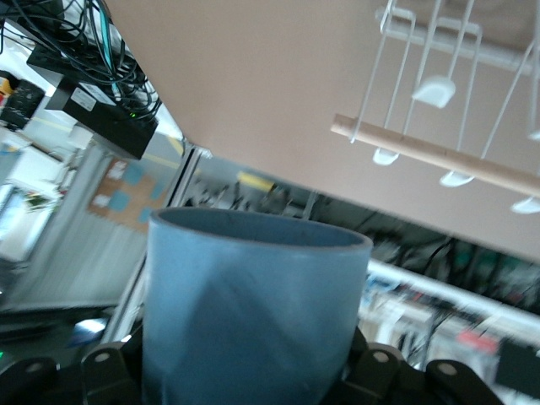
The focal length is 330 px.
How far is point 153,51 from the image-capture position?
1.857 feet

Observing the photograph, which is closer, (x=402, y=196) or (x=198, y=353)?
(x=198, y=353)

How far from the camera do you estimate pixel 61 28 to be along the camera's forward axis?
22.03 inches

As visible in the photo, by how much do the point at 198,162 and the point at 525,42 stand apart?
801 millimetres

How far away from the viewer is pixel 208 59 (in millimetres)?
531

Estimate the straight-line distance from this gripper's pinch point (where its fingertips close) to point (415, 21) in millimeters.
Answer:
342

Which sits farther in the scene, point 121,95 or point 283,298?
point 121,95

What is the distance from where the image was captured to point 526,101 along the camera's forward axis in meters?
0.384

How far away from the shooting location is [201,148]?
0.942 m

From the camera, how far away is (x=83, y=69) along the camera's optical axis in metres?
0.618

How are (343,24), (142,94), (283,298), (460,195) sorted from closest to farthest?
(283,298), (343,24), (460,195), (142,94)

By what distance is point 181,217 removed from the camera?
130 millimetres

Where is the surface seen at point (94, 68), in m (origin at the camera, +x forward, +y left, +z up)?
(0.605, 0.334, 0.257)

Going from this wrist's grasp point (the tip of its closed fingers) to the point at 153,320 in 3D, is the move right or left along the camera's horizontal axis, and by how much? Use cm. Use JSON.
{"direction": "left", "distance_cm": 2.8}

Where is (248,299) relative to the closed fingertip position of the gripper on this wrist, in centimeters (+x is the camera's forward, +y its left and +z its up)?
(-7.3, -0.4, 3.6)

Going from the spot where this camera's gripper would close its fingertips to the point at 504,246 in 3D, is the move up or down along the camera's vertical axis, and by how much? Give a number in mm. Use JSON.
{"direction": "down", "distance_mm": 43}

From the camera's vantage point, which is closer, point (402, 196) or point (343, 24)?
point (343, 24)

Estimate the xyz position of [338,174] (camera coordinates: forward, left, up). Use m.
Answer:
(0.781, -0.158, 0.076)

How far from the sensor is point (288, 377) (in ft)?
0.323

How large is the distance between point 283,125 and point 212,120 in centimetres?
19.1

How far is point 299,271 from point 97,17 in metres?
0.616

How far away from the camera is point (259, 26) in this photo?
1.387ft

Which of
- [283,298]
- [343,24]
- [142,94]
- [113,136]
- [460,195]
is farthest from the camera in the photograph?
[113,136]

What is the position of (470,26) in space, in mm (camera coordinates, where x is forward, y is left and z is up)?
(319, -195, 177)

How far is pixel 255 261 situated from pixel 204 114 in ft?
2.286

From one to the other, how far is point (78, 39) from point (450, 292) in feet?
6.480

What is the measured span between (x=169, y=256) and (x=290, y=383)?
0.176 ft
